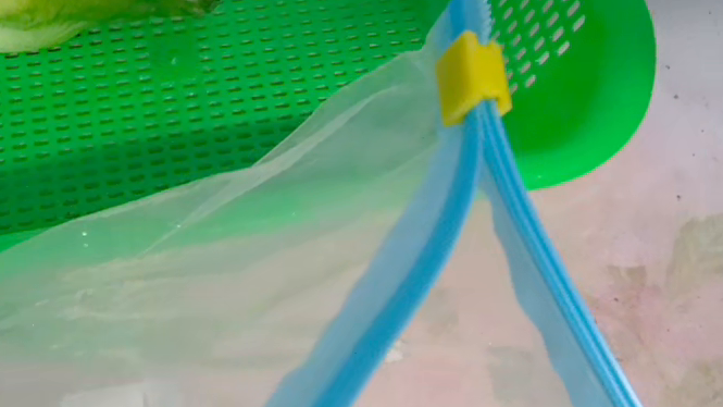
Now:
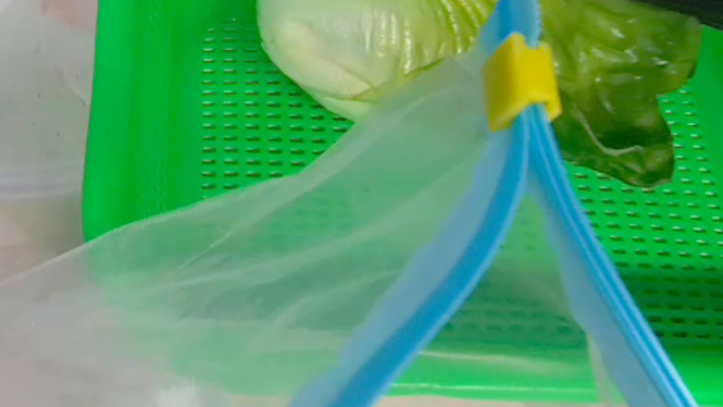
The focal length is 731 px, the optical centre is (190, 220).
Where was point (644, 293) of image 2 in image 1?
hidden
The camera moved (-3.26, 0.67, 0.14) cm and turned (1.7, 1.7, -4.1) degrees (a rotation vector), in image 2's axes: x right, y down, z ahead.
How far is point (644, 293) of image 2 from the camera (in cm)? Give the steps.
In image 1: hidden, so can't triangulate
Estimated depth ≈ 35.8 cm
